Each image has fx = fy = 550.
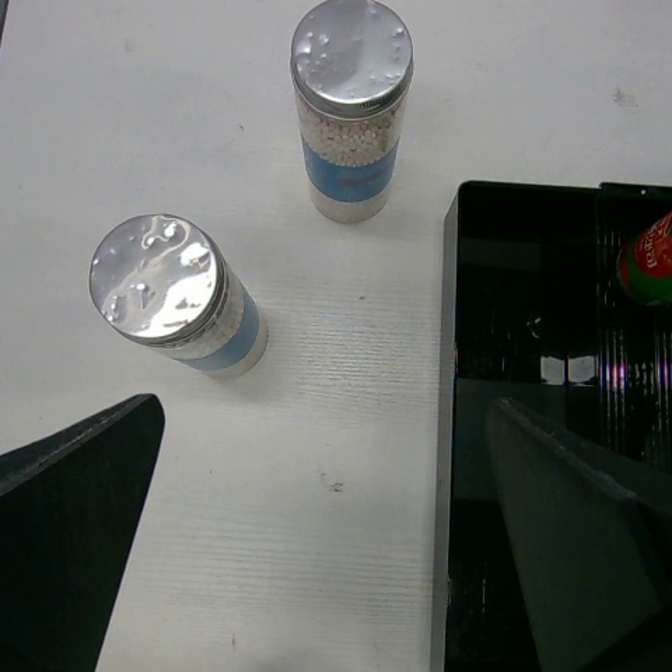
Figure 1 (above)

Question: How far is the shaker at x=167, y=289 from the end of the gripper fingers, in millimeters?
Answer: 116

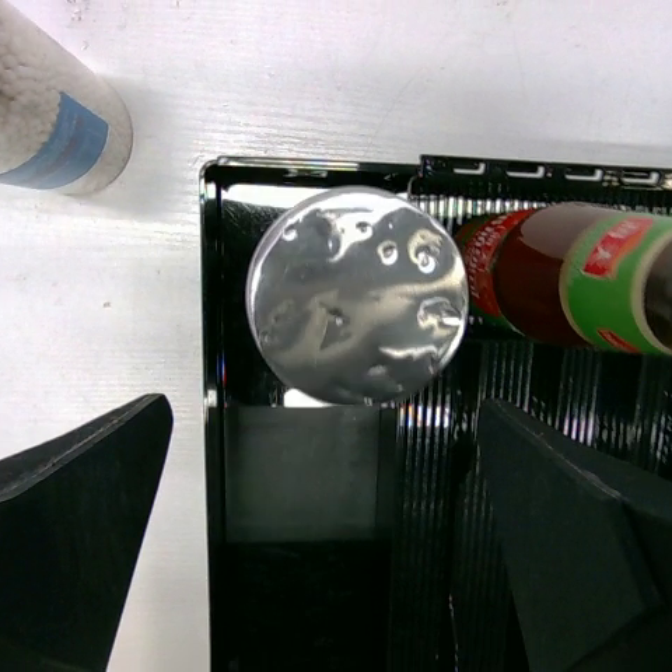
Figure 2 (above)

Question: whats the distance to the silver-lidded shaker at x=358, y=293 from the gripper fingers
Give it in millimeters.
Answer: 33

